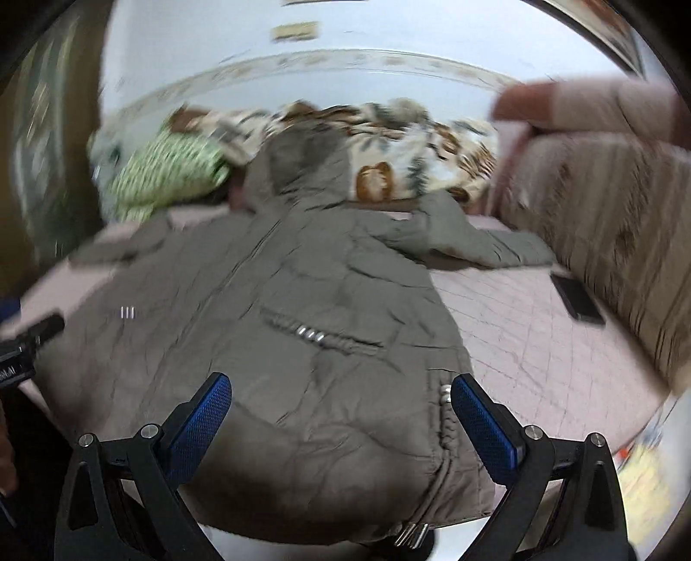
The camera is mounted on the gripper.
Work out how far the coat at pixel (281, 328) is from the spot at pixel (195, 206).
Options: 74.5 cm | 43.6 cm | 127.3 cm
-> 74.5 cm
Work out how far the spot at pixel (368, 245) is from the spot at pixel (432, 206).
Options: 13.0 cm | 23.7 cm
-> 13.0 cm
Work out how far the spot at pixel (330, 353) is from the spot at pixel (370, 499).
Options: 12.3 cm | 19.4 cm
-> 12.3 cm
Work out how far the spot at pixel (482, 259) is from the spot at pixel (196, 97).
Options: 123.2 cm | 199.6 cm | 76.0 cm
-> 123.2 cm
Is the coat at pixel (281, 328) or is the spot at pixel (482, 259) the farther one from the camera?
Options: the spot at pixel (482, 259) | the coat at pixel (281, 328)
-> the spot at pixel (482, 259)
